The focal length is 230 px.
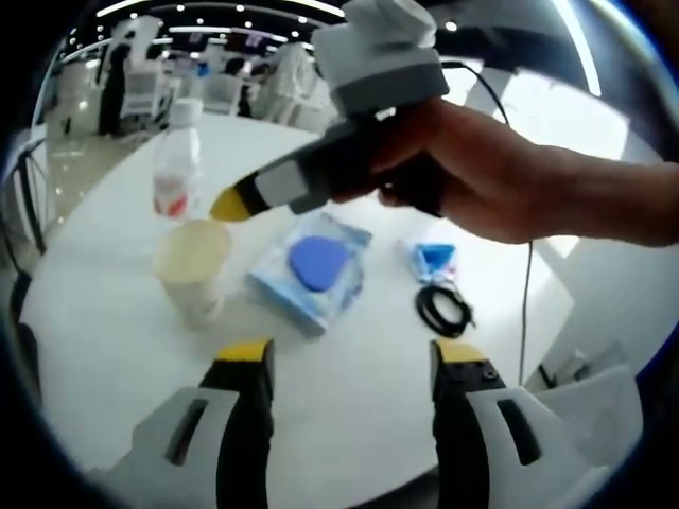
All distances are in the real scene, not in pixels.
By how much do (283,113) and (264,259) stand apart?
8.665ft

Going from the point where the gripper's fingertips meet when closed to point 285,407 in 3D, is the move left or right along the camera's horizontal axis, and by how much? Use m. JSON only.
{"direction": "left", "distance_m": 0.050}

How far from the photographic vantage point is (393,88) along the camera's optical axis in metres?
0.088

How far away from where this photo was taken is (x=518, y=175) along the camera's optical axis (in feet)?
0.257

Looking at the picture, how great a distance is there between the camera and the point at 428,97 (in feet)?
0.295

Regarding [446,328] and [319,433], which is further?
[446,328]

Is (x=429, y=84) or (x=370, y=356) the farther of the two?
(x=370, y=356)

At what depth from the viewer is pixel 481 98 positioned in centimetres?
209.1

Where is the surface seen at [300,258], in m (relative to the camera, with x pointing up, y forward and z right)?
(-0.011, 0.281, -0.060)

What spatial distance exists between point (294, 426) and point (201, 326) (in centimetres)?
12.3

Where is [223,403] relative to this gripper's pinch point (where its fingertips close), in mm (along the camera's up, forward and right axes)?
(-3, -68, -41)

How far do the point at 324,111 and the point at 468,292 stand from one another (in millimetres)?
2793

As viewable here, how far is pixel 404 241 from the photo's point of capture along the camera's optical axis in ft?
1.546

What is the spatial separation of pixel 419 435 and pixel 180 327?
0.256m

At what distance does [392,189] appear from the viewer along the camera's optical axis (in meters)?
0.153

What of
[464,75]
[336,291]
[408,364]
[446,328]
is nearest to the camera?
[408,364]

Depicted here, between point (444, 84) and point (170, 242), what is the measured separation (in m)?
0.212

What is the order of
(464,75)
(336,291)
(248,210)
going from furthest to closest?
1. (464,75)
2. (336,291)
3. (248,210)

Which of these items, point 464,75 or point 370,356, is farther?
point 464,75

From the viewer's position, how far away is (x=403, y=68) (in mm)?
81

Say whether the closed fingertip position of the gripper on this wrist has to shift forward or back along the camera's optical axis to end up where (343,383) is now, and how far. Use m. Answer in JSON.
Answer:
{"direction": "forward", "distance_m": 0.064}

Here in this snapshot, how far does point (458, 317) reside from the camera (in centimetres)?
33.9

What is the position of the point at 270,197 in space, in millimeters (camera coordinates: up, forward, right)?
(30, 125, -46)

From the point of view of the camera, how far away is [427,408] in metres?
0.190

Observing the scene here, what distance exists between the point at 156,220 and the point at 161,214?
0.109 metres

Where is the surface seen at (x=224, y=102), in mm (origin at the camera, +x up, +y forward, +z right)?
(1509, 1689, -1272)

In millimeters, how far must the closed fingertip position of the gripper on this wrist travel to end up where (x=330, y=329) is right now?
116
